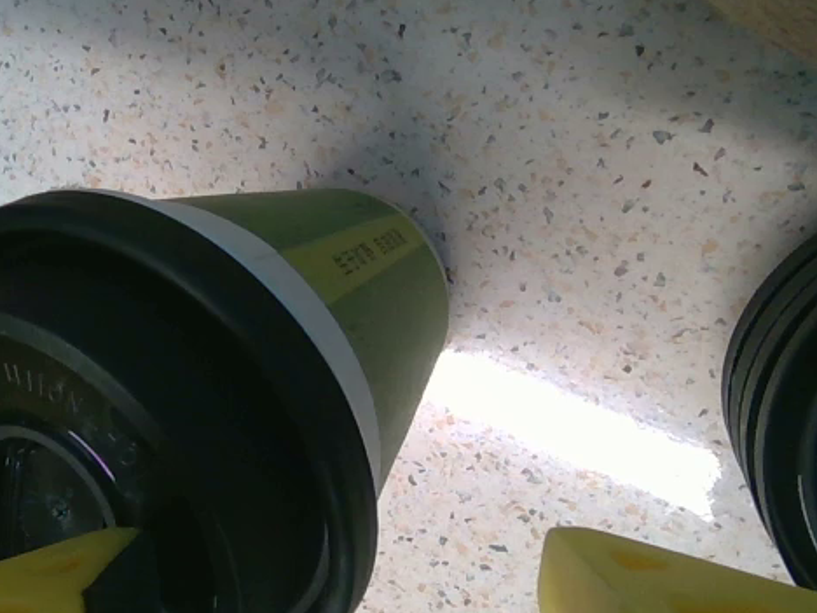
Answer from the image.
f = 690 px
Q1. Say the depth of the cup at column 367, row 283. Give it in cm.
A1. Approx. 13.2 centimeters.

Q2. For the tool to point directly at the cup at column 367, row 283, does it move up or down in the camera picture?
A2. Up.

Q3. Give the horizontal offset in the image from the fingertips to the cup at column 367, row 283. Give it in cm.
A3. Right: 0.5 centimeters.

